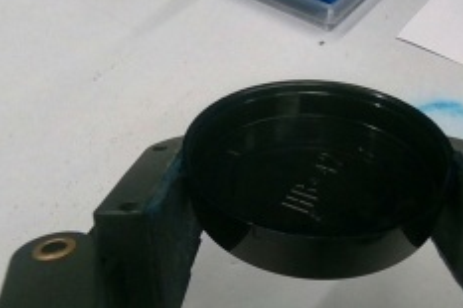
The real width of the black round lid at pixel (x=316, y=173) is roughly 58 millimeters.
